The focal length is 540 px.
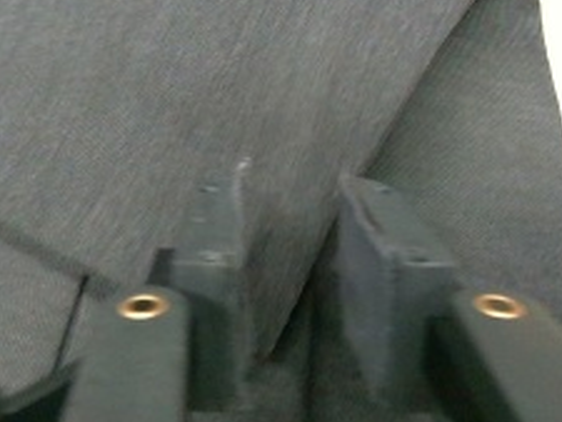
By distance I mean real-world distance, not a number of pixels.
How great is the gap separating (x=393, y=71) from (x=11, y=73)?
9.6 centimetres

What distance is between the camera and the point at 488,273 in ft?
0.360

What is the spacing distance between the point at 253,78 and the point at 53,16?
62 millimetres

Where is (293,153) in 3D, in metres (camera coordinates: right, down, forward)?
(0.002, -0.012, 0.115)

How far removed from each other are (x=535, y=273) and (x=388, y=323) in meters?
0.047

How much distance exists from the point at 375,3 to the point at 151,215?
7.1cm

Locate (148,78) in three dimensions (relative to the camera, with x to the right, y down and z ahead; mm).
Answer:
(-33, -33, 130)

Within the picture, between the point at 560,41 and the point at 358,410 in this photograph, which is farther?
the point at 560,41

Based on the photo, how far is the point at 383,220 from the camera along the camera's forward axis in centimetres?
8.8

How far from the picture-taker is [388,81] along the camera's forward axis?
0.383 feet

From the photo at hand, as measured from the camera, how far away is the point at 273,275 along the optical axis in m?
0.105

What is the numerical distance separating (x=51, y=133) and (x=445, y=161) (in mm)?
92

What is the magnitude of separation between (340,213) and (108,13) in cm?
8.7

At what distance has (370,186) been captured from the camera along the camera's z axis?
102 mm

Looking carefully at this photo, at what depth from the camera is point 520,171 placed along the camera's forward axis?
119 mm

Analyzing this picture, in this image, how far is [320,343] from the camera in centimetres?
10.0

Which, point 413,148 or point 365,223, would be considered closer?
point 365,223

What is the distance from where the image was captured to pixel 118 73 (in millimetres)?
132

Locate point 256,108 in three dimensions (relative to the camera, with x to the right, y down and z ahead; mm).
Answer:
(-6, -23, 122)

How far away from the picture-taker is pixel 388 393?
81mm

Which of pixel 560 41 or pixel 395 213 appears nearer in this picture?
pixel 395 213
